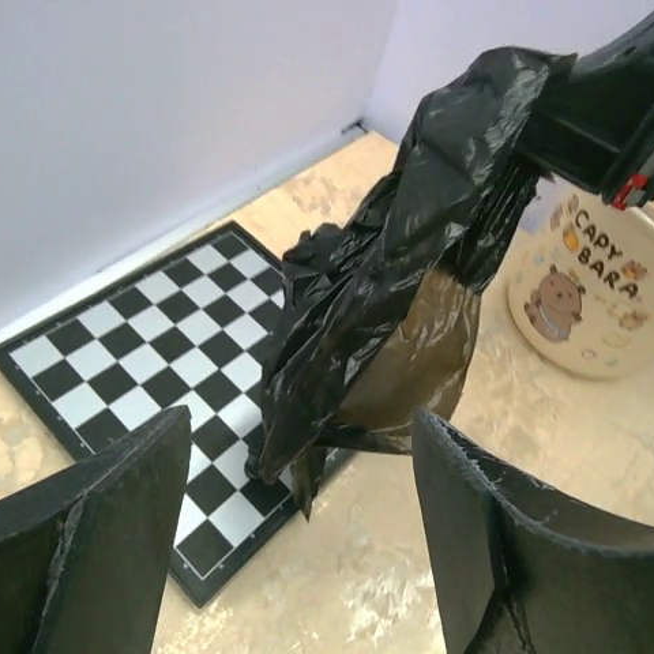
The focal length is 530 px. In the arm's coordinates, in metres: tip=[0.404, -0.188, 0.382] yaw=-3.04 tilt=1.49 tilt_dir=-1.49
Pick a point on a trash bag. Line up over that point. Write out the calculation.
Trash bag: at (372, 339)
Where the gripper would land: (233, 623)
Error right in the image ≈ 0.043 m
Error up in the image ≈ 0.079 m
Image right, in the arm's axes = (cos(yaw), sin(yaw)) = (cos(-3.04), sin(-3.04)) = (-0.995, -0.101)
Image up, in the arm's axes = (-sin(yaw), cos(yaw)) = (0.101, -0.995)
Move = error right × image right + error up × image up = 0.043 × (-0.995, -0.101) + 0.079 × (0.101, -0.995) = (-0.035, -0.083) m
Target = tip + move = (0.404, -0.188) + (-0.035, -0.083) = (0.369, -0.271) m
Distance to move = √((-0.035)² + (-0.083)²) = 0.090 m
Already lined up (within 0.02 m)? 0.090 ≥ 0.02, so no
